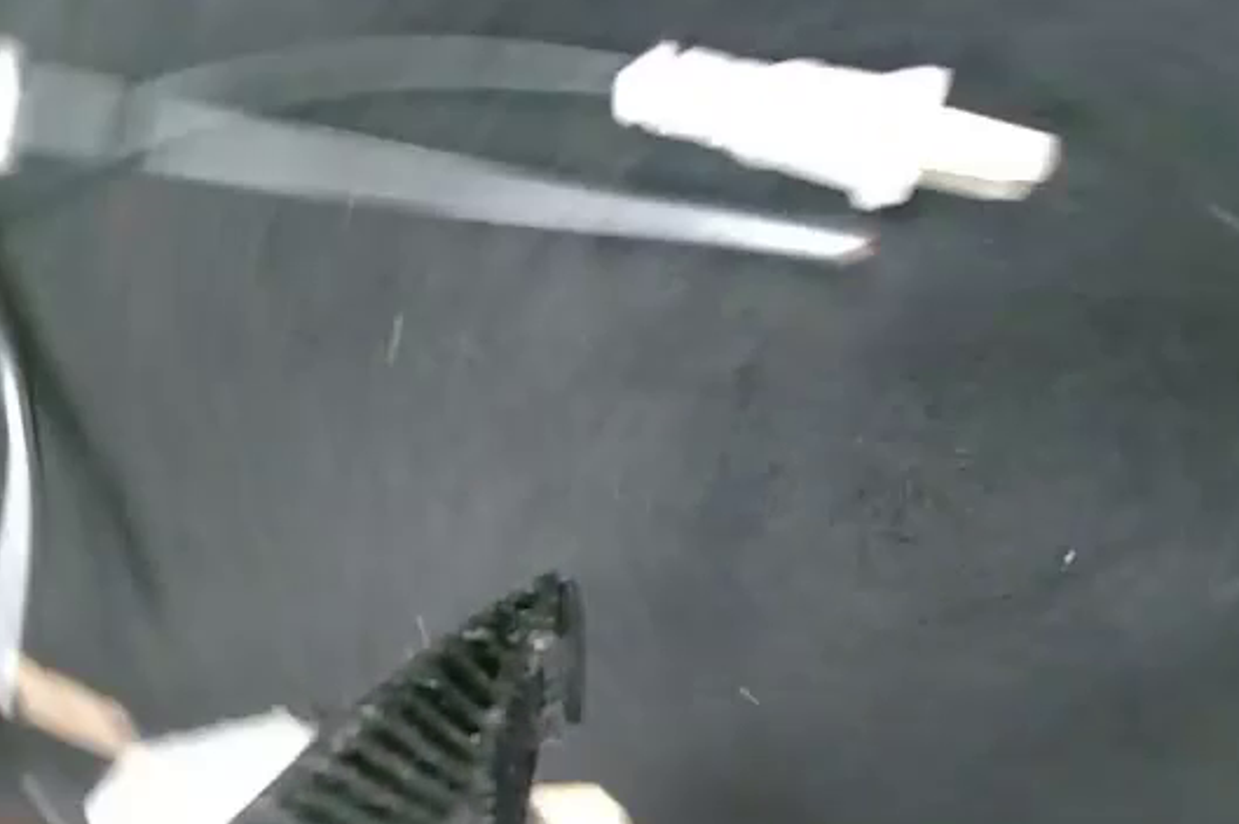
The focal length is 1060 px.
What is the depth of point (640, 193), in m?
0.159
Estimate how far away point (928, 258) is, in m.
0.160
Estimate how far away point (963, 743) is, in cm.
21.2
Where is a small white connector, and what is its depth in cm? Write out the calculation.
Location: (830, 118)
Edges: (613, 113), (1056, 153)
Size in the image = √((1056 − 613)² + (153 − 113)²) = 445 px
Actual size ≈ 6.3 cm
Distance from the camera = focal length × actual size / size in the image = 1060 × 6.3 / 445 = 15.0 cm
